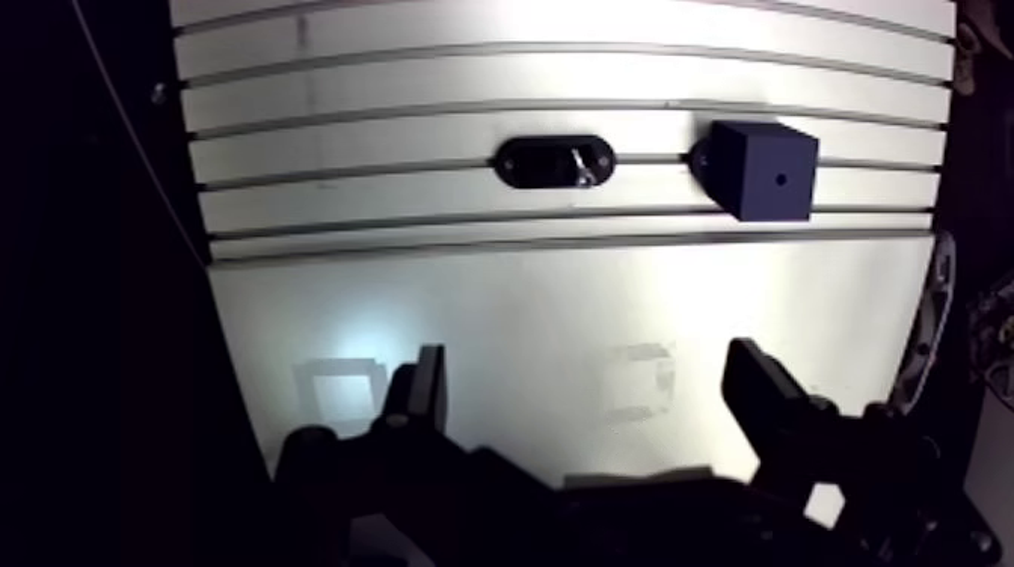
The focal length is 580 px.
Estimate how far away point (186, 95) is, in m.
0.45
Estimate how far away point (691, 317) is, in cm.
56.3
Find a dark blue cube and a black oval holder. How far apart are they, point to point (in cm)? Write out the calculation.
Dark blue cube: pixel (767, 171), depth ≈ 43.3 cm
Black oval holder: pixel (528, 160), depth ≈ 48.0 cm
Difference across the image ≈ 19.7 cm
Depth difference = 48.0 − 43.3 = 4.7 cm
Distance = √(difference across the image² + depth difference²) = √(19.7² + 4.7²) = 20.3 cm
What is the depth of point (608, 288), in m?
0.55
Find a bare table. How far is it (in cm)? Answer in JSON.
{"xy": [451, 302], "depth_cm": 54.3}
